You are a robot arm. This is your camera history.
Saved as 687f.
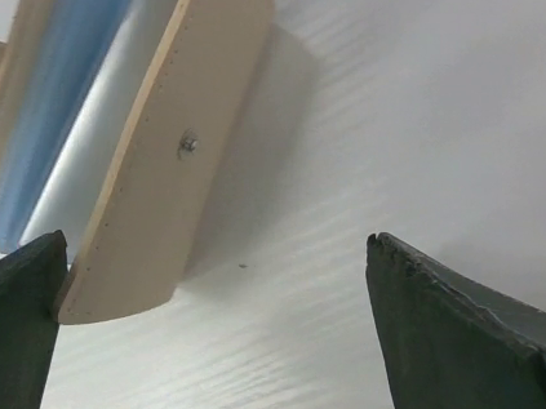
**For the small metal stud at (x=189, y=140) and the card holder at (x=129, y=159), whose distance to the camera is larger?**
The small metal stud.

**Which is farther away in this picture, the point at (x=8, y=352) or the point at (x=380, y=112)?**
The point at (x=380, y=112) is the more distant one.

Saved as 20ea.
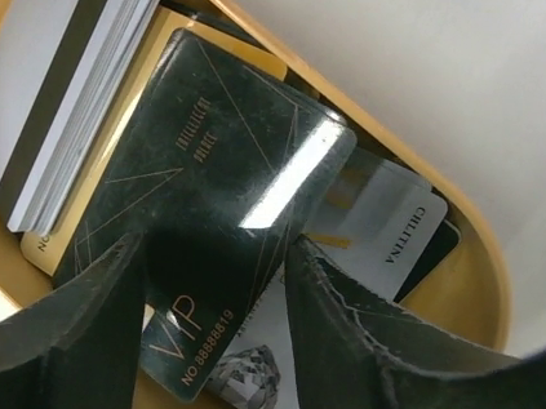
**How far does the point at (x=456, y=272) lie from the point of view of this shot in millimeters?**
It's 160 mm away.

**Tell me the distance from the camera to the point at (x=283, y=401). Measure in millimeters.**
The depth is 168 mm.

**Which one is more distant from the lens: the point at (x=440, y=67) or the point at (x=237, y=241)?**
The point at (x=440, y=67) is the farther one.

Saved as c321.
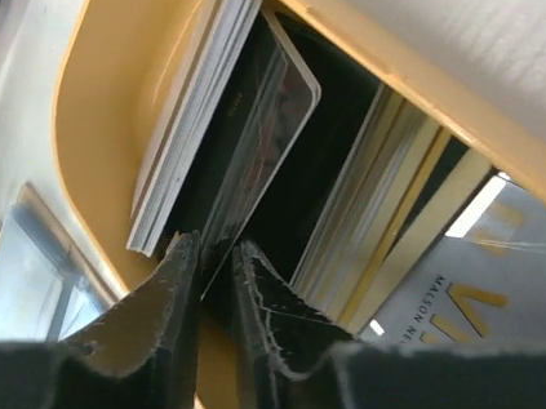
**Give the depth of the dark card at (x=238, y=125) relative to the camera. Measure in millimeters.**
It's roughly 145 mm from the lens.

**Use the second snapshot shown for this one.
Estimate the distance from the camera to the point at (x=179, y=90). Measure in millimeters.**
Roughly 143 mm.

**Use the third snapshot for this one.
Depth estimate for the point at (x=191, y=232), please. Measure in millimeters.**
Somewhere near 146 mm.

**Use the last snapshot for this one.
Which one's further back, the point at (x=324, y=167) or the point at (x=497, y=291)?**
It's the point at (x=324, y=167).

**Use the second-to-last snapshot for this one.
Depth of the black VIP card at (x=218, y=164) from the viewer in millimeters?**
That's 142 mm.

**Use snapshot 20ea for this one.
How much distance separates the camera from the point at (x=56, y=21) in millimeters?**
Its depth is about 153 mm.

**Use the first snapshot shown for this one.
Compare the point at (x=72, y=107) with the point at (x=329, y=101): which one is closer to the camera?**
The closer one is the point at (x=72, y=107).

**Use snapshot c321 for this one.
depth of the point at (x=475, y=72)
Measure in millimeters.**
143 mm, roughly.

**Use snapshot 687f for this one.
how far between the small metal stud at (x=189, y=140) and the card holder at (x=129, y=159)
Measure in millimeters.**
That's roughly 28 mm.

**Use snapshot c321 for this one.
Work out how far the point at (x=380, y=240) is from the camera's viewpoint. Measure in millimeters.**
144 mm, roughly.

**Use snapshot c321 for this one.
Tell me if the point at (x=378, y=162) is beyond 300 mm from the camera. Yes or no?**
No

